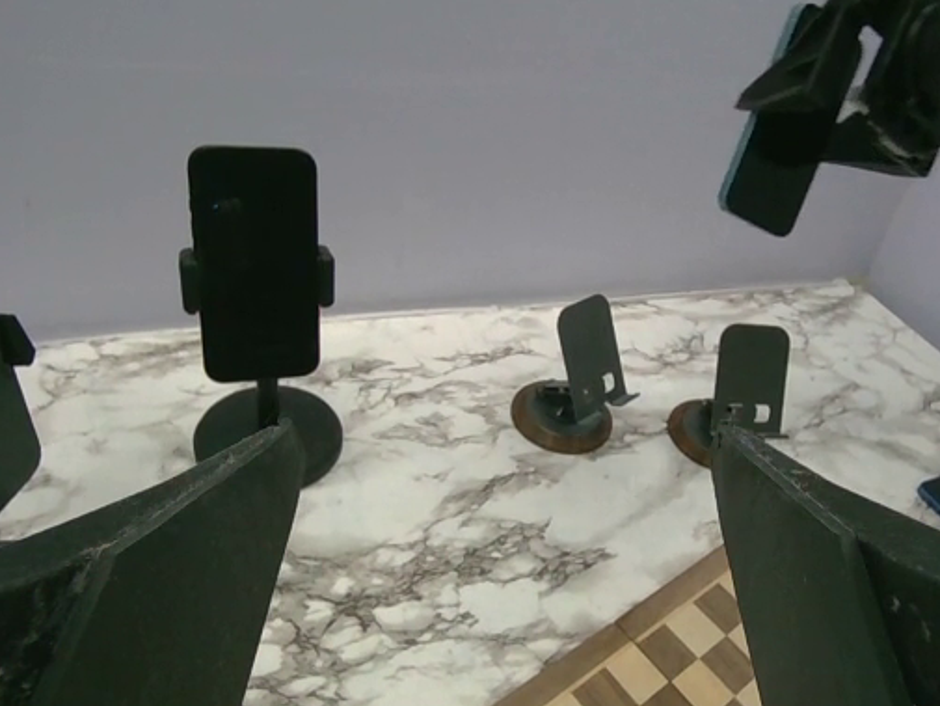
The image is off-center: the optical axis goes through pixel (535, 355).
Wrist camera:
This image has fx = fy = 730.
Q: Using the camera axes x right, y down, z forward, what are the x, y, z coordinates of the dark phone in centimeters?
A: (-16.9, -5.5, 43.5)
